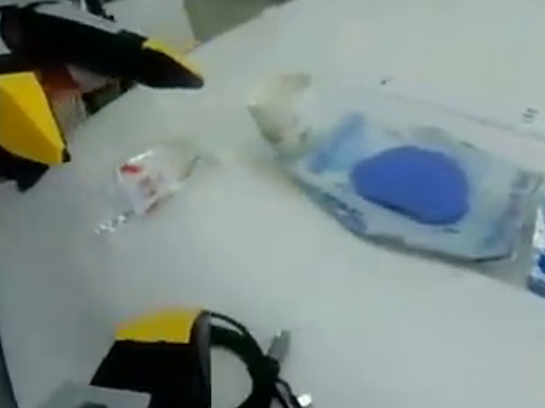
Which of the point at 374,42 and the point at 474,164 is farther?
the point at 374,42

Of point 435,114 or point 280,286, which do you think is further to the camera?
point 435,114

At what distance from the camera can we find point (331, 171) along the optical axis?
1.138 ft

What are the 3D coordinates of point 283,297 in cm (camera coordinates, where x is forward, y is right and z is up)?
(28.0, 0.6, -7.2)

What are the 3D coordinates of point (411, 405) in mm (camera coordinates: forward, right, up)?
(191, 75, -127)

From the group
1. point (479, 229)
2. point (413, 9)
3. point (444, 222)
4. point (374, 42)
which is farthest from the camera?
point (413, 9)

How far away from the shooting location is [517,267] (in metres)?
0.222

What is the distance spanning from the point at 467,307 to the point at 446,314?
0.015 m

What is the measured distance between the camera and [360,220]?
0.980 feet

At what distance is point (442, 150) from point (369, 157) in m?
0.070

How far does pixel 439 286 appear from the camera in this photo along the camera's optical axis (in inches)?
9.43

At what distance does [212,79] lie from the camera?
2.076ft

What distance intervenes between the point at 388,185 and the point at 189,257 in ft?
0.637

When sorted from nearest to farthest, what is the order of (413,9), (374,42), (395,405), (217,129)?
(395,405) < (217,129) < (374,42) < (413,9)

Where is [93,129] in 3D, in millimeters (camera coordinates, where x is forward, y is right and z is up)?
(649, -355, 126)

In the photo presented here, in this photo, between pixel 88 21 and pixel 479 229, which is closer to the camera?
pixel 88 21

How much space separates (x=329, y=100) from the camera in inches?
18.11

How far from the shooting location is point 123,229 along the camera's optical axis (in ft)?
1.328

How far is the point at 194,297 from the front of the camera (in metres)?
0.306

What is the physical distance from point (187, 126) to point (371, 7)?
49.0cm

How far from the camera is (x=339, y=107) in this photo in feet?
1.451

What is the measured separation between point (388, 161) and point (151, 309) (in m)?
0.258

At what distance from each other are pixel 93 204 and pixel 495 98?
528 mm
